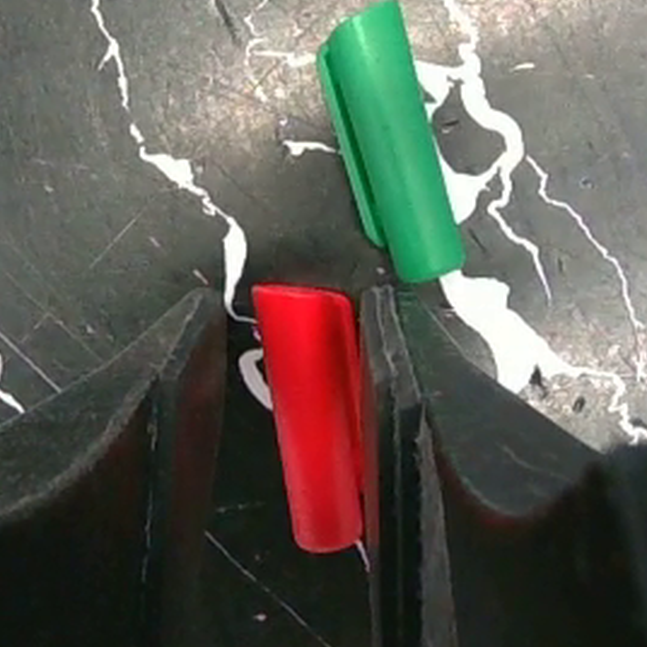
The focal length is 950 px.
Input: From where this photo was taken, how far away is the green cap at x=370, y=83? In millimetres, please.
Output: About 140 millimetres.
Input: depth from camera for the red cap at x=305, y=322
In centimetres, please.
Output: About 14.3 centimetres.
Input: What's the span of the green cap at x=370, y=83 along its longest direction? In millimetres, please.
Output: About 40 millimetres.
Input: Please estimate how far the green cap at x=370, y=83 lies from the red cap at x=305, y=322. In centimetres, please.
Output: About 3.7 centimetres.
